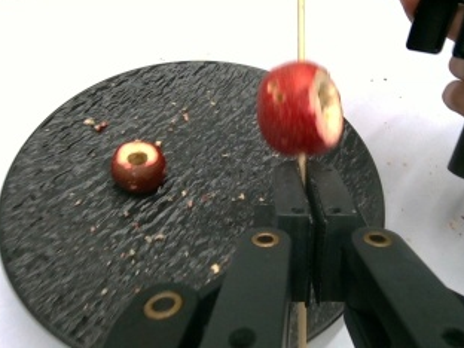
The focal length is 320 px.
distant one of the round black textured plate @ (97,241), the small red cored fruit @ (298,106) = the round black textured plate
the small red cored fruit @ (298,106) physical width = 0.023 m
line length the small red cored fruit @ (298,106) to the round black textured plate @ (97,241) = 0.134 m
